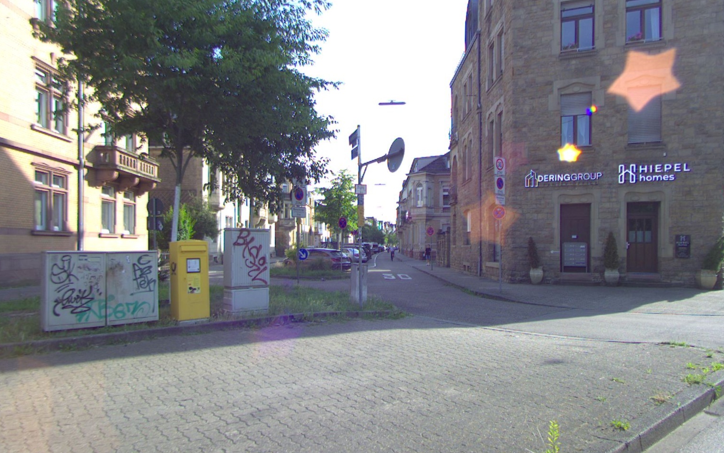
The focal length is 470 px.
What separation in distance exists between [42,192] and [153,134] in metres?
11.9

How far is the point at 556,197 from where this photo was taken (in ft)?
61.0

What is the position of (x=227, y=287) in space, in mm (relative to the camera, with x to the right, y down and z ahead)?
(-2306, 1001, 8002)

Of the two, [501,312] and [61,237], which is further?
[61,237]

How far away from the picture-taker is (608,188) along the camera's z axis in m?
18.0

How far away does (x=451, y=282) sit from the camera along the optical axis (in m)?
21.3

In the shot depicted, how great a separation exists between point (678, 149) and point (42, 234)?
23.4m

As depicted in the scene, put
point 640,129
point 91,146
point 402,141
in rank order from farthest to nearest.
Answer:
point 91,146
point 640,129
point 402,141

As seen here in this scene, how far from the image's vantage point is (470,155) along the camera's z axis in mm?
26857

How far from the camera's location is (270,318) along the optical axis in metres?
7.75

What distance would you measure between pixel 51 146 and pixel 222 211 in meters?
21.6

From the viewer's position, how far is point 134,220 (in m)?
24.2

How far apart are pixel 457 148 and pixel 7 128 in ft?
76.1

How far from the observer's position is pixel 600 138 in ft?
59.5

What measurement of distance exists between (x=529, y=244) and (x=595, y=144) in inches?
170

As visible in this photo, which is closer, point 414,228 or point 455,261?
point 455,261

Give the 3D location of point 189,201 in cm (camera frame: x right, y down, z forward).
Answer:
(-1280, -179, 3469)

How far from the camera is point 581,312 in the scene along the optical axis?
11.4m

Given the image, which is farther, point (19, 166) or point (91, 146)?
point (91, 146)

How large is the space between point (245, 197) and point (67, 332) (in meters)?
7.48

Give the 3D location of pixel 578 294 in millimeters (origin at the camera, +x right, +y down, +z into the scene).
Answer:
(6727, 2047, 14907)

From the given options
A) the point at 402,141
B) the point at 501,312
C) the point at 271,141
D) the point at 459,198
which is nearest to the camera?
the point at 402,141

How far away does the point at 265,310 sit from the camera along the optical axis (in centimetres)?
820
